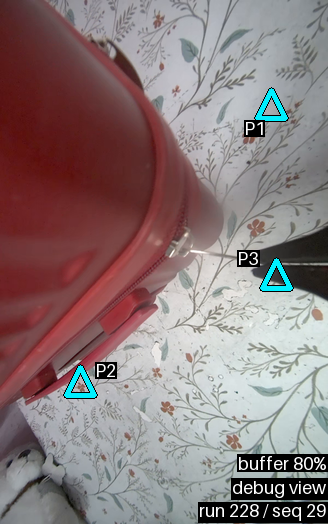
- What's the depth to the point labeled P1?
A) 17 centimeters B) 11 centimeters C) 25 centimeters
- A
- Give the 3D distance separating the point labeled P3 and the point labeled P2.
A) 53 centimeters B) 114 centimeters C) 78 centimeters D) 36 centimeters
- D
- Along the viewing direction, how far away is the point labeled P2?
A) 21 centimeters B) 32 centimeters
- B
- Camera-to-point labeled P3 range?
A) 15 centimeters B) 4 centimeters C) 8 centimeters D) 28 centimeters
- C
